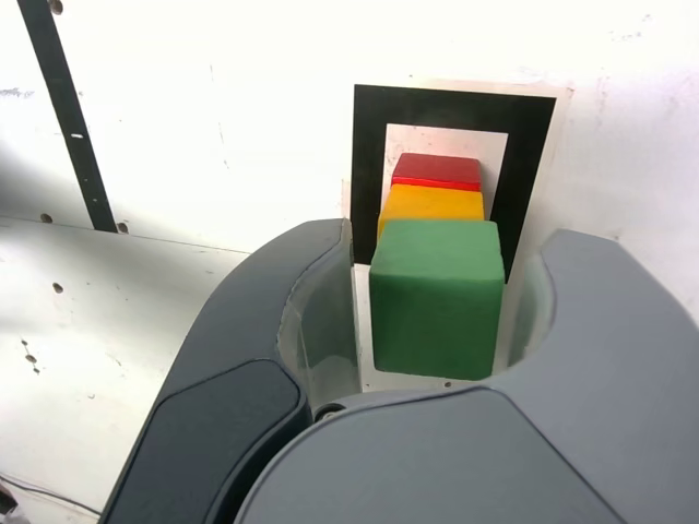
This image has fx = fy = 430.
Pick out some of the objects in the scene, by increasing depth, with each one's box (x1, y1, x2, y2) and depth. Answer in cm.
1. yellow block: [378, 184, 485, 237]; 18.4 cm
2. red block: [391, 153, 481, 191]; 20.3 cm

